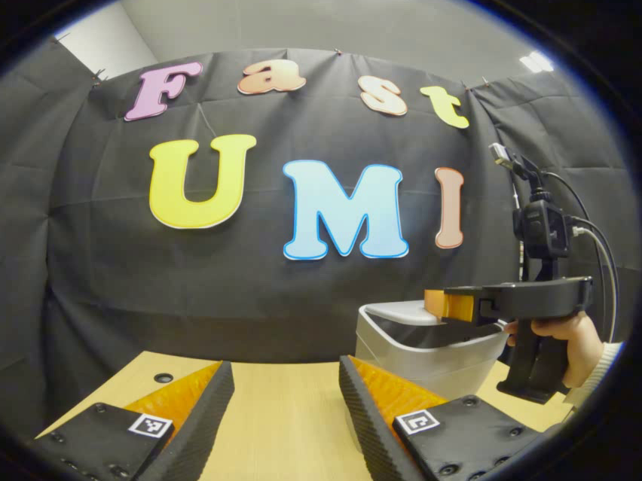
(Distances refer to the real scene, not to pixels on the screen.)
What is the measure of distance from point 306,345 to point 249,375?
213 millimetres

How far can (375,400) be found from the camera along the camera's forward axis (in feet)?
0.28

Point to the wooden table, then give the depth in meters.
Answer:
[283, 430], 0.356 meters

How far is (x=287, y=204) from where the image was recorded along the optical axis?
0.73 meters

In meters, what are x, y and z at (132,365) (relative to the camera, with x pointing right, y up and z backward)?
(-0.565, -0.439, -0.473)

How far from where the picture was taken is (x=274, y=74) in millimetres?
771

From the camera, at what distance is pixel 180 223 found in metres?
0.65

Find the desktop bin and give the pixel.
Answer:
[404,351]

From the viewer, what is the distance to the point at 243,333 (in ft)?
2.17

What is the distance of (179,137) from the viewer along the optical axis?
672 mm

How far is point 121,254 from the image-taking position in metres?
0.59

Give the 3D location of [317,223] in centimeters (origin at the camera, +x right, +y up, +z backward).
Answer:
(-0.9, 6.1, -73.9)

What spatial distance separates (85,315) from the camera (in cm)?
53.3

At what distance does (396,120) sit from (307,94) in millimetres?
374

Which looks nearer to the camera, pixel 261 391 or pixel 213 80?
pixel 261 391

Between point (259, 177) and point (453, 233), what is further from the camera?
point (453, 233)

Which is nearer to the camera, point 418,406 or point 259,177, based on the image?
point 418,406

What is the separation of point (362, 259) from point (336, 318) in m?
0.23

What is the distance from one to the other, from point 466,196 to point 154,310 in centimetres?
128.3
